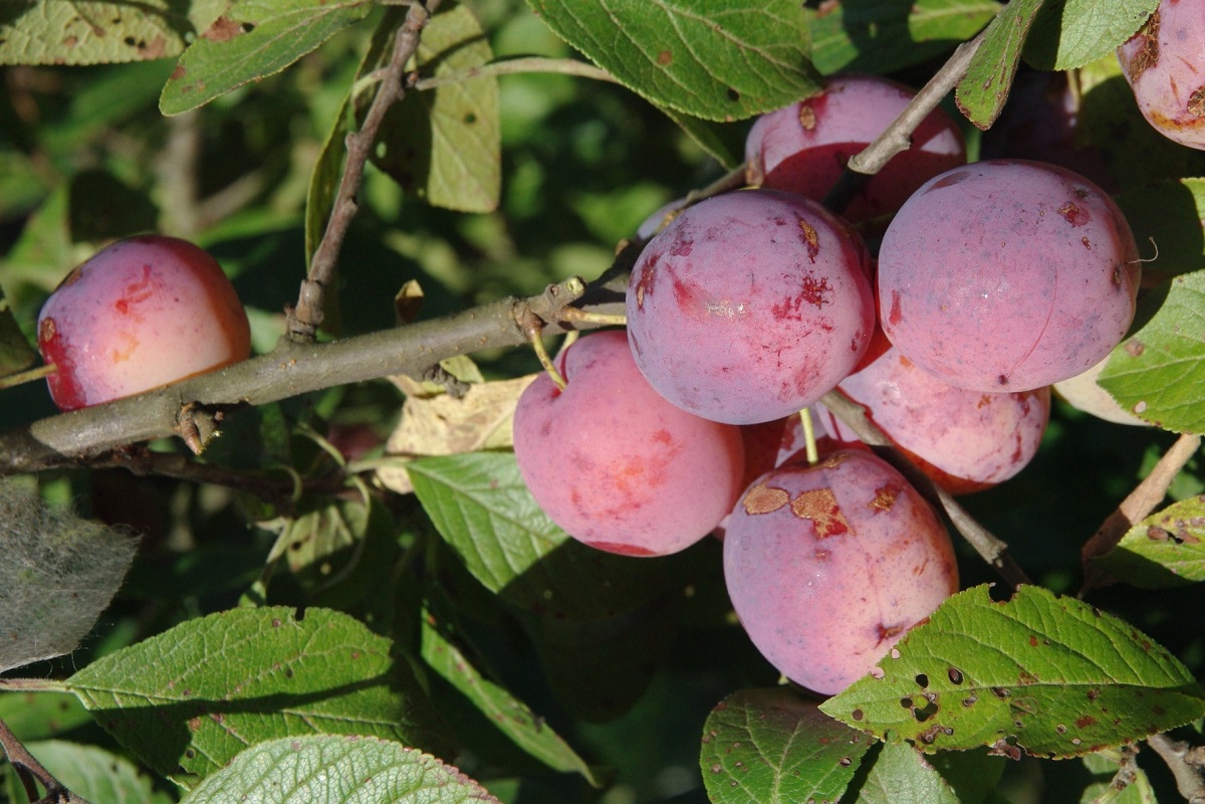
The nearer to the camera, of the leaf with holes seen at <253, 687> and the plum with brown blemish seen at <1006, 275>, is the plum with brown blemish.
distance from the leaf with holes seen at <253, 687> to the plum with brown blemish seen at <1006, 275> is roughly 14 cm
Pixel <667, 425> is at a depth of 24 cm.
